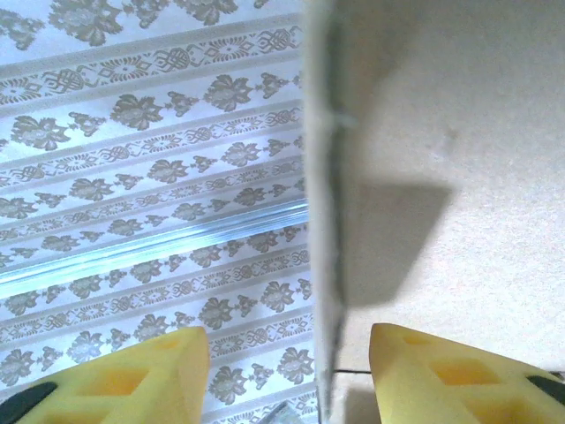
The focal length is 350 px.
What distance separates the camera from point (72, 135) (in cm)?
49.8

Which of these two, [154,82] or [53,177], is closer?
[154,82]

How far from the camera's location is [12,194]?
56.2 cm

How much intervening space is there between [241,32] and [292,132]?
0.704ft

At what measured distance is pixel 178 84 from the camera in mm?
474

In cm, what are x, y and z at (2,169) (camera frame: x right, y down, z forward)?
(-42.6, -6.4, 51.4)

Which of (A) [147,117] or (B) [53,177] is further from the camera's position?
(B) [53,177]

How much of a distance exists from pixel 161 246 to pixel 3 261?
31.1 cm

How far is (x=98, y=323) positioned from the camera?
0.719 m

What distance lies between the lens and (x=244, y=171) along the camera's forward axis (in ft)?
2.218

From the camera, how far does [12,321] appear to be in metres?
0.724

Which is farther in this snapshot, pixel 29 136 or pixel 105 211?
pixel 105 211

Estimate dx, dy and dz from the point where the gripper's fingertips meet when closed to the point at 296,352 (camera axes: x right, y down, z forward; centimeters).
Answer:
(2.1, 24.4, 58.7)

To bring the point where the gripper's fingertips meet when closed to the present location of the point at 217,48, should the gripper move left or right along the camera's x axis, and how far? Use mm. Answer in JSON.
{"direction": "left", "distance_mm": 89}

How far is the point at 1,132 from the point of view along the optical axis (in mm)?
462

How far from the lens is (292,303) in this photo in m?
0.730

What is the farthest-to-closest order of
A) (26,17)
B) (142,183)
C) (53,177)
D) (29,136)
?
(142,183), (53,177), (29,136), (26,17)

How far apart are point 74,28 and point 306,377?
653 mm

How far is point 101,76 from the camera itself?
43.5cm

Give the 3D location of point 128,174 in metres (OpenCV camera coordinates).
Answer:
(-0.272, -0.065, 0.596)

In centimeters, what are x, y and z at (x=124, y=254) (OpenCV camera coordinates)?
(-36.1, 9.7, 77.3)

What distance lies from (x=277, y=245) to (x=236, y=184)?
18.2cm

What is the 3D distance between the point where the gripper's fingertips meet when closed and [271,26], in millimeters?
438

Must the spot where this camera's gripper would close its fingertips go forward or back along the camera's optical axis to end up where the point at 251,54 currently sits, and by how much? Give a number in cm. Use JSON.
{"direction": "forward", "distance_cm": 37.0}

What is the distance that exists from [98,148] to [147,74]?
16.0cm

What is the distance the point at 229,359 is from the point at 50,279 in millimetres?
439

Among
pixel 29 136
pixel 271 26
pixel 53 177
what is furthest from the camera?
pixel 53 177
